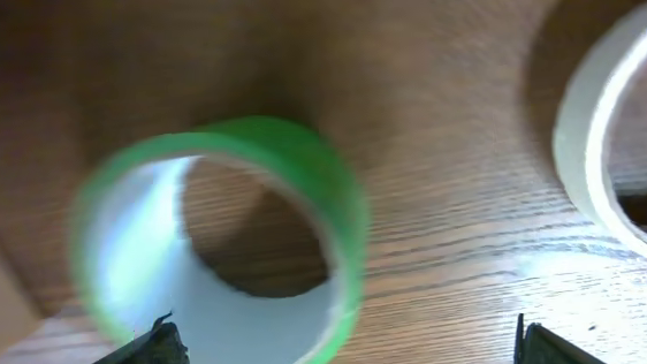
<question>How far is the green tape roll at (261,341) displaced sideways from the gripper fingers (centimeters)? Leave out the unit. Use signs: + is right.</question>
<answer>-3.6</answer>
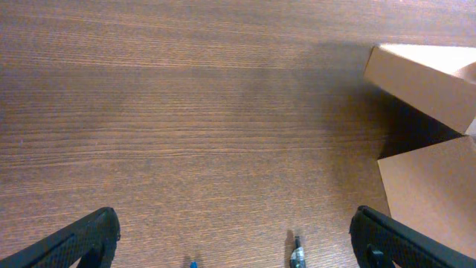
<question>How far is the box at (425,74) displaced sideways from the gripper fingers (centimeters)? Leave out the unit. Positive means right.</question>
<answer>+16.9</answer>
